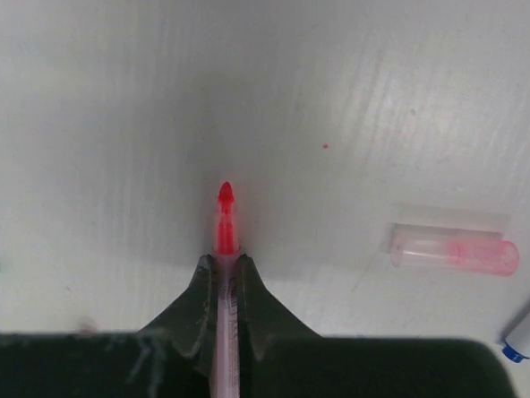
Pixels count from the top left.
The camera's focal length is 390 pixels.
Operator: What would the pale pink translucent cap @ (x=463, y=254) measure tip to tip, in millimeters? No need to be exact.
Robot: 45
